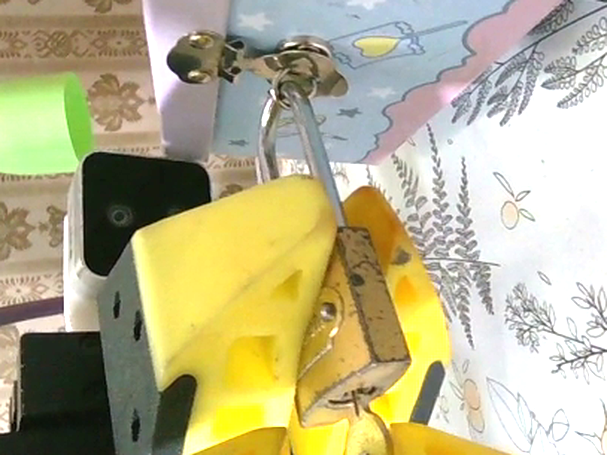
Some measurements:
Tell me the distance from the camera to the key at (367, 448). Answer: Along the camera's viewing axis, the key at (367, 448) is 9.5 cm out.
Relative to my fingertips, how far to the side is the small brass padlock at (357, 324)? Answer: The off-center distance of the small brass padlock at (357, 324) from the gripper centerline is 0.3 cm right.
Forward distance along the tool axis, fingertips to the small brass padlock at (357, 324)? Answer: The remaining forward travel before the fingers are even with the small brass padlock at (357, 324) is 0.7 cm.
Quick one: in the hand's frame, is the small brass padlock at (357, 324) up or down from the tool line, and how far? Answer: Seen from the wrist camera, the small brass padlock at (357, 324) sits off the gripper axis vertically, at 2.0 cm up.
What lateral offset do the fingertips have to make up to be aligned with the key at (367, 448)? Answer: The left/right gap between the gripper fingers and the key at (367, 448) measures 0.5 cm right.
